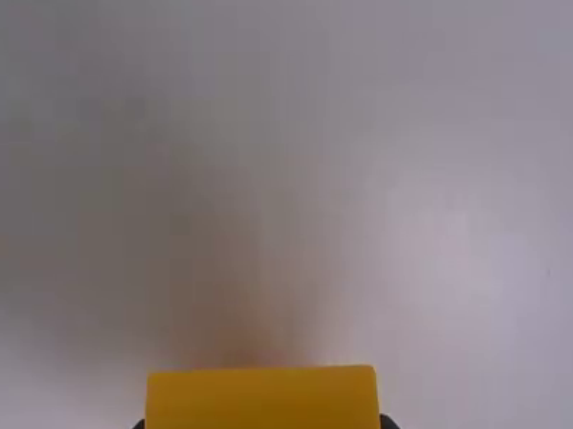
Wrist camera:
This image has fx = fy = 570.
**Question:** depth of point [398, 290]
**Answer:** 115 millimetres

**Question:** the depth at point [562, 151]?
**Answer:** 105 millimetres

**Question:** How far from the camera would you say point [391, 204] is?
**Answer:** 101 millimetres

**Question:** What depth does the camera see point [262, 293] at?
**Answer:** 105 millimetres

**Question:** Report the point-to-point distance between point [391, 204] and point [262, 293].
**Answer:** 29 millimetres

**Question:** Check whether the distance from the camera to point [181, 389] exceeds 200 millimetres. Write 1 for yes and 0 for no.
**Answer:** 0

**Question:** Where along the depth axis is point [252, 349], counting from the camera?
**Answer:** 113 millimetres

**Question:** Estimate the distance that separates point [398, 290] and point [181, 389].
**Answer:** 52 millimetres

